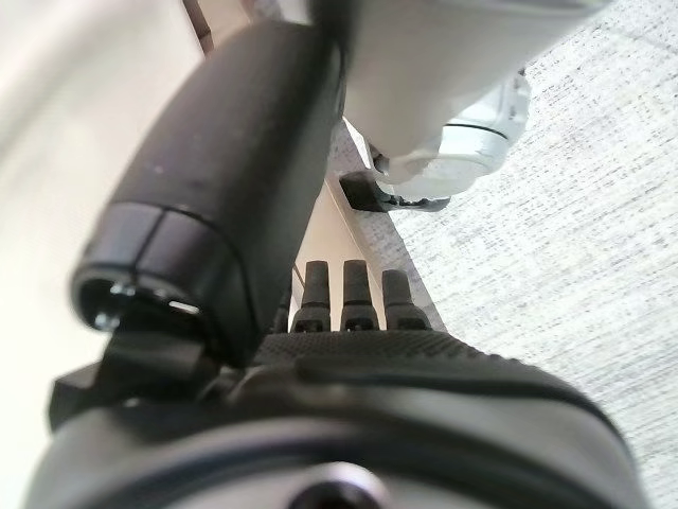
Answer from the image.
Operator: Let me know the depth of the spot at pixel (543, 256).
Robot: 0.508 metres
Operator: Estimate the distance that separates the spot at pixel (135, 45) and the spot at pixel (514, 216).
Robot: 0.585 metres
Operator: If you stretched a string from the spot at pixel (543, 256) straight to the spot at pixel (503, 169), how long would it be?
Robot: 0.151 metres
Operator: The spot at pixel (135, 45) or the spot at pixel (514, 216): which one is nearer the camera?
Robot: the spot at pixel (135, 45)
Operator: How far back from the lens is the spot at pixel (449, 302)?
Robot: 0.558 metres
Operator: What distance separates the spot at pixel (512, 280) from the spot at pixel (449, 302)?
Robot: 0.102 metres
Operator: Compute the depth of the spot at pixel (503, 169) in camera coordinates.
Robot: 0.511 metres
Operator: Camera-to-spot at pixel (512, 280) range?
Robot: 0.525 metres
